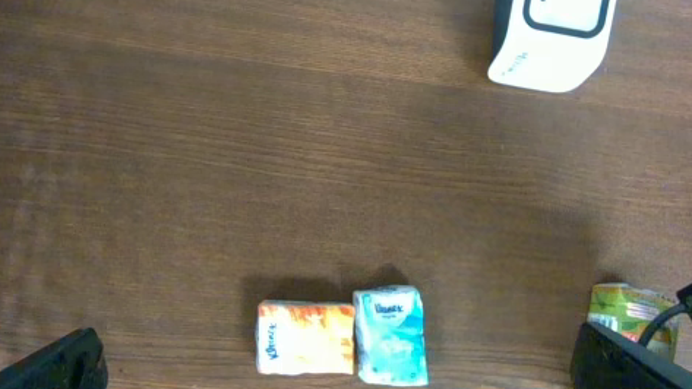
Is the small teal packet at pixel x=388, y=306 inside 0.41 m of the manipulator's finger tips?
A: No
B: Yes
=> B
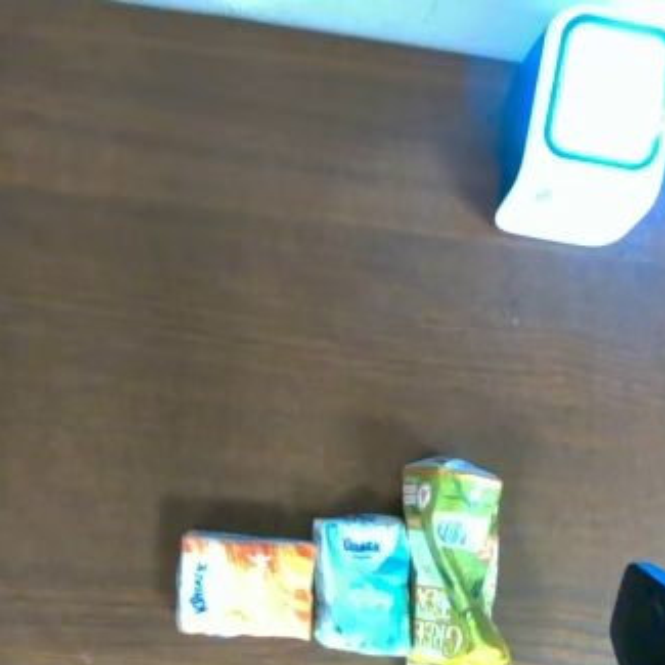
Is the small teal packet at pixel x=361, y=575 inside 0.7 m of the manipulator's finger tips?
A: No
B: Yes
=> B
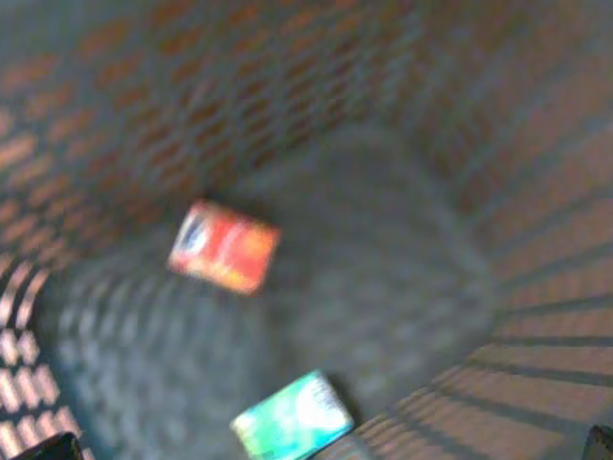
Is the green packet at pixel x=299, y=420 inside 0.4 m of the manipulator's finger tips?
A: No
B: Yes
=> B
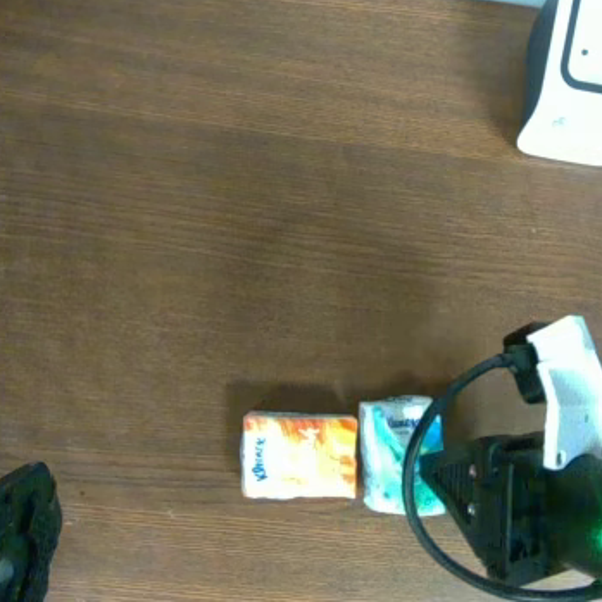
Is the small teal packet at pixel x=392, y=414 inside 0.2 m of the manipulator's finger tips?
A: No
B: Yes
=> A
